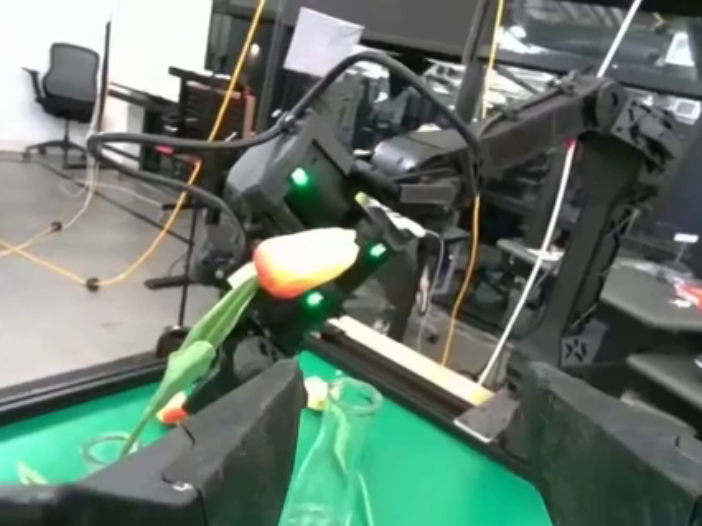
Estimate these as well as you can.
Prompt: remaining end effector advance to the orange-tipped tulip at (305, 258)? Roughly is fine.
Response: 22 cm forward.

Prompt: Relative to the hand, does the orange-tipped tulip at (305, 258) fall on the left or right?
Response: Pretty sure it's left.

